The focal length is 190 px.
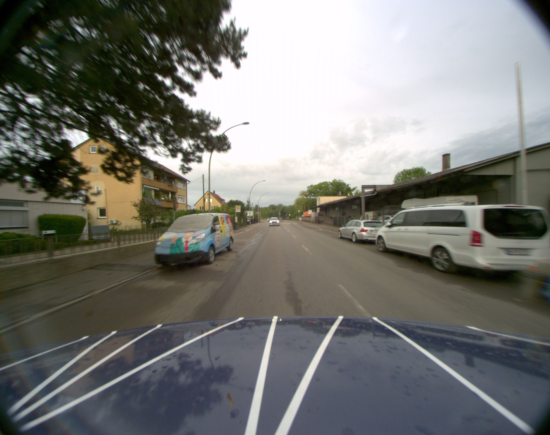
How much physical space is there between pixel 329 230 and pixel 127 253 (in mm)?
19481

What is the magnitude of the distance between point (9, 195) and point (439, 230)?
22763 mm

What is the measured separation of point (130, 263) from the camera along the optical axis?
7.37 metres

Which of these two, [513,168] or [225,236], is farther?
[513,168]

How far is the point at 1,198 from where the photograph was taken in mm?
11993

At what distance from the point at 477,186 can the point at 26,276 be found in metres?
23.8

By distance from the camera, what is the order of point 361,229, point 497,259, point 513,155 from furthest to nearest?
1. point 513,155
2. point 361,229
3. point 497,259

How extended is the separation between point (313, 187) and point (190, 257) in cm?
7357

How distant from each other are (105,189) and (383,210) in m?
34.6

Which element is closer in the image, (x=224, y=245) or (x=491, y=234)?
(x=491, y=234)

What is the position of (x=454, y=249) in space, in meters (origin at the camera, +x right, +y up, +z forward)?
(4.60, -0.77, 4.98)

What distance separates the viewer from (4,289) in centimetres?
425

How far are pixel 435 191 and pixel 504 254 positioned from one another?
1776cm

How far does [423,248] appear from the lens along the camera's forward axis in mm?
5986

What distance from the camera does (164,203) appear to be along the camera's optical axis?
29.2 metres

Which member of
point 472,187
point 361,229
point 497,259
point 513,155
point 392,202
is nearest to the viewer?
point 497,259

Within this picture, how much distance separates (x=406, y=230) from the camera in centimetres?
688

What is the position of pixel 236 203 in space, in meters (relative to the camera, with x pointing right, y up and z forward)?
(-6.74, 2.75, 32.45)

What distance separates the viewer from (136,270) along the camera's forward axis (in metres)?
6.48

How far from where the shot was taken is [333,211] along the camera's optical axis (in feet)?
157

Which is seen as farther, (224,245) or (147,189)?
(147,189)

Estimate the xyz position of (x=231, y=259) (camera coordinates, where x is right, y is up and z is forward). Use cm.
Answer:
(-182, -162, 787)

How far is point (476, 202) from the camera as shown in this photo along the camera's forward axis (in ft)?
45.3
